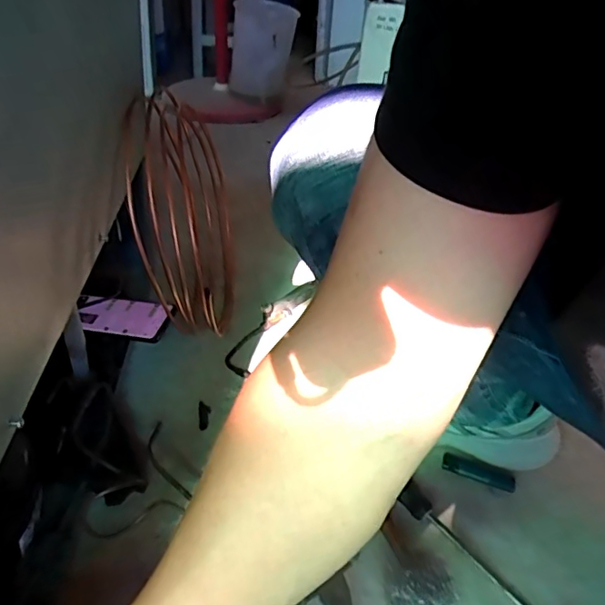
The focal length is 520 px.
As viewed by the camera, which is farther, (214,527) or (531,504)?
(531,504)

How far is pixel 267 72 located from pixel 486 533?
55.69 inches

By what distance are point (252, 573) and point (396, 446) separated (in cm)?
10.1

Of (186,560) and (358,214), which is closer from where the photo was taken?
(358,214)

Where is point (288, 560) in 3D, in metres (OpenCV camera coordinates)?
(-0.008, 0.135, 0.270)

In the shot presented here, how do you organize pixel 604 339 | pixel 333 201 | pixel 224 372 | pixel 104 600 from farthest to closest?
1. pixel 224 372
2. pixel 104 600
3. pixel 333 201
4. pixel 604 339

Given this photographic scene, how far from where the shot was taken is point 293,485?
0.861ft

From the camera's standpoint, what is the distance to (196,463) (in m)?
0.62

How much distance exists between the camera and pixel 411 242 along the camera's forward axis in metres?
0.22

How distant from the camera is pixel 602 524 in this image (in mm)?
617

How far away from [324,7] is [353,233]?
2.08 m

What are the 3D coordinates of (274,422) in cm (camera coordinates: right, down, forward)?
(-1.5, 6.2, 26.7)

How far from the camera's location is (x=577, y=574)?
57.2 centimetres

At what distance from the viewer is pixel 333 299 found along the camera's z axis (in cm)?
25.7

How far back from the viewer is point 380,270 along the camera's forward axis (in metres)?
0.23

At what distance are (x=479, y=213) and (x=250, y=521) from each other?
18.4 centimetres

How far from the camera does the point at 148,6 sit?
163.1 centimetres

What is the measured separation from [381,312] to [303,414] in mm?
69

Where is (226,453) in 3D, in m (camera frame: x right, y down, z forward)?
(-0.041, 0.081, 0.276)

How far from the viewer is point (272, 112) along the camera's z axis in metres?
1.68

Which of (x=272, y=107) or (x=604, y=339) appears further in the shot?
(x=272, y=107)

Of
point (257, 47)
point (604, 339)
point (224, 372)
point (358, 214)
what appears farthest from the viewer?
point (257, 47)

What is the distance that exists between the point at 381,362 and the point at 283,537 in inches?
4.09
